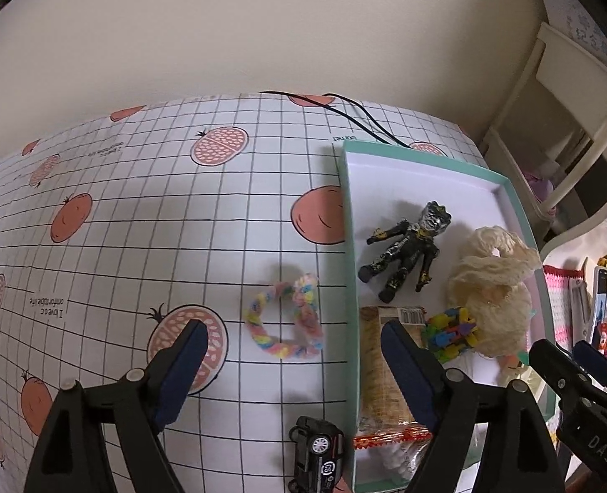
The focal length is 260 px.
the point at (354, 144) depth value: 23.8 cm
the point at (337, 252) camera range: 21.1 cm
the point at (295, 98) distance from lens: 32.1 cm
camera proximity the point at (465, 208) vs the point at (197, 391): the point at (197, 391)
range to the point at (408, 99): 36.2 cm
